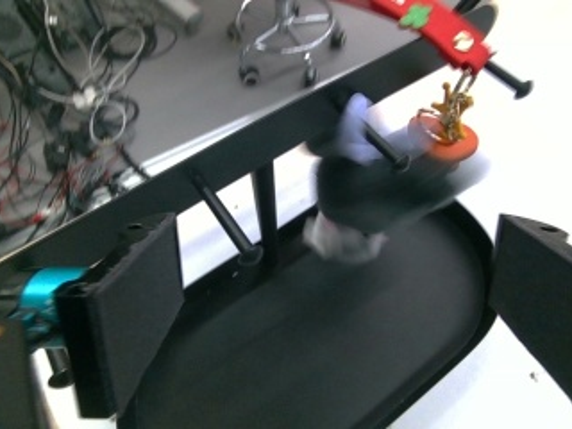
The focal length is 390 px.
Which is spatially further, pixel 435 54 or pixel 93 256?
pixel 435 54

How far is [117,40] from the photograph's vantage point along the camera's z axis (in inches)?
53.42

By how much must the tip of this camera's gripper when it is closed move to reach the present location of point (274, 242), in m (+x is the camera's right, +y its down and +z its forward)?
(-0.021, 0.013, 0.165)

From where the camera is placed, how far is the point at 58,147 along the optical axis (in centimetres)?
113.8

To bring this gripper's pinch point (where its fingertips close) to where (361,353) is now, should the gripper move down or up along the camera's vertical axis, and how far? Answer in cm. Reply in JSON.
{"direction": "down", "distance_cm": 9.6}

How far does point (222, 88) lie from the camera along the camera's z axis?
1.244 metres

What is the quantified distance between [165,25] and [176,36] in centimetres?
7.5

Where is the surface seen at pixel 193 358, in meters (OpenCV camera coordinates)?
(-0.068, 0.106, 0.286)

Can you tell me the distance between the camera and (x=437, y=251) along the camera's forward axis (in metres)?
0.319

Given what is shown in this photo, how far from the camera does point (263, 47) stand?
4.194 ft

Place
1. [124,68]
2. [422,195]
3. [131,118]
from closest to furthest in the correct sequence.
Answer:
[422,195] < [131,118] < [124,68]

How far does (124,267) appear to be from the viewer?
0.243 feet

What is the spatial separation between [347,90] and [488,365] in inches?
9.29

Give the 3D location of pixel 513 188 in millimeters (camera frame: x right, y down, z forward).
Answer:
(208, -24, 346)

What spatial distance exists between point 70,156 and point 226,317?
3.422 feet

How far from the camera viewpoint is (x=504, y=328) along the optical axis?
0.290m

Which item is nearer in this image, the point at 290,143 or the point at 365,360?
the point at 290,143

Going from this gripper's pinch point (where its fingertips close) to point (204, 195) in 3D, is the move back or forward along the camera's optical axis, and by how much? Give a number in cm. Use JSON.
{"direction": "forward", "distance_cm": 2.8}

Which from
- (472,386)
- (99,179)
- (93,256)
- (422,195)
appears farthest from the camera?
(99,179)

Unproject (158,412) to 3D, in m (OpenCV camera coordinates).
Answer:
(-0.089, 0.138, 0.271)

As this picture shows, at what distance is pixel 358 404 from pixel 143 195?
0.712 ft

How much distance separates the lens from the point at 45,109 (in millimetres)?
1198

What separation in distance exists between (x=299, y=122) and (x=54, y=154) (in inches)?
46.85

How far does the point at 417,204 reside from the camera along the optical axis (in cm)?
20.7

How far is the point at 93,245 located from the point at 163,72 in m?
1.298

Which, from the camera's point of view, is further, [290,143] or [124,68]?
[124,68]

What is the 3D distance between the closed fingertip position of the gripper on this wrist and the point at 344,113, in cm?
7.7
